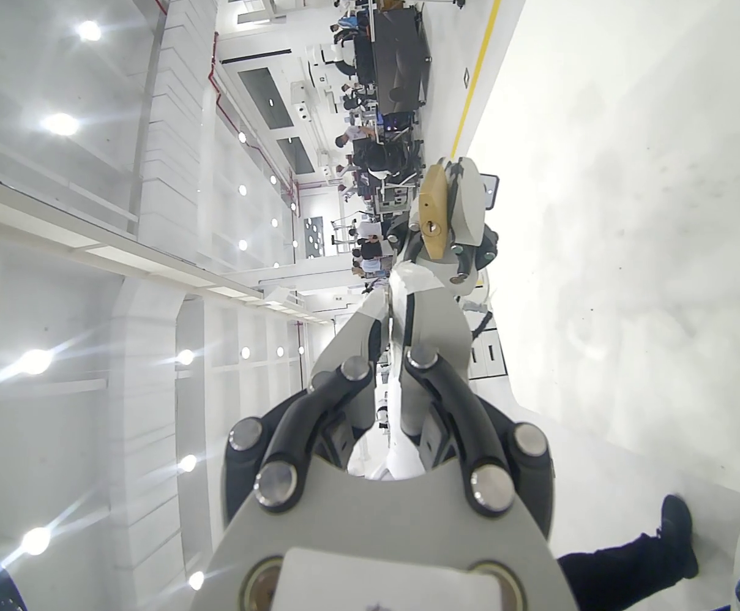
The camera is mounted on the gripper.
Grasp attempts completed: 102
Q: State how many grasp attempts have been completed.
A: 102 grasp attempts
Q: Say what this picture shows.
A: A grey and black robotic gripper holds a brass-coloured object in a large white indoor space, with people at desks in the background.
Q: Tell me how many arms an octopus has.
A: An octopus has eight arms.
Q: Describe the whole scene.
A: The view is turned sideways, with a jointed grey and black gripper in the middle holding a brass-coloured object. Behind it is a bright white hall with many ceiling lights and a group of people around dark desks. A pale surface fills much of the right side, and someone's leg in dark trousers and a dark shoe shows at the lower right.
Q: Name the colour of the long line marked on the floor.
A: The line on the floor is yellow.
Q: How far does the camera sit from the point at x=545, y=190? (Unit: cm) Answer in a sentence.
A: That's 39.8 centimeters.
